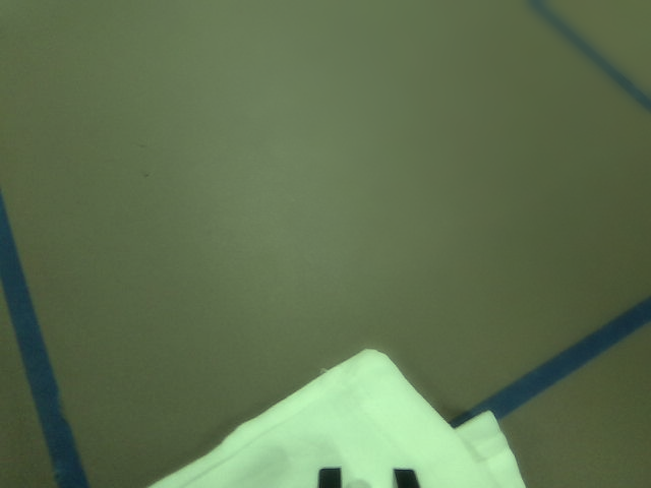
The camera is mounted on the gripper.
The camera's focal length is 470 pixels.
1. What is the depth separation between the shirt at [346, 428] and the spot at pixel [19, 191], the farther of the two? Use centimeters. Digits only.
4.7
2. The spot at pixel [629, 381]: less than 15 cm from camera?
No.
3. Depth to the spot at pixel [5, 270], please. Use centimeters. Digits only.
22.0
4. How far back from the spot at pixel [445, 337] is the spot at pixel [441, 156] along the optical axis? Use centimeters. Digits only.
5.8
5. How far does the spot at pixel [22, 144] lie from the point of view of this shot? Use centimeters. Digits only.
25.7
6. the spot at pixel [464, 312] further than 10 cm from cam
Yes.
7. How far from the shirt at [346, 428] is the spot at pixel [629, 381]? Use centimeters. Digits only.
13.7
